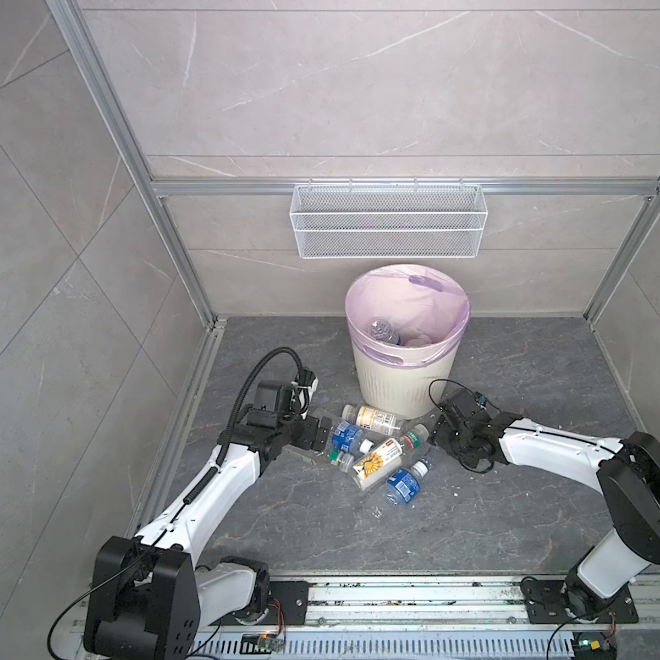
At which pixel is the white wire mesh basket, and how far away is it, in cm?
(427, 226), 89.8 cm
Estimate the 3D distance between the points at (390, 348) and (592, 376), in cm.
64.8
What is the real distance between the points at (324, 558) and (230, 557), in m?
0.198
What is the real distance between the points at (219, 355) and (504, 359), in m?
0.807
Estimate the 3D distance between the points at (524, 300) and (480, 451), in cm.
68.9
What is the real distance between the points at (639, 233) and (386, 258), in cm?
64.5
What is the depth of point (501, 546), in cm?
82.0
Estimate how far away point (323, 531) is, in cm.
83.8
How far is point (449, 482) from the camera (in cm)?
90.4
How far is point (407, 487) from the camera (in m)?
0.834
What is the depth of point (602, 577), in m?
0.609
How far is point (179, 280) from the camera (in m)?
1.106
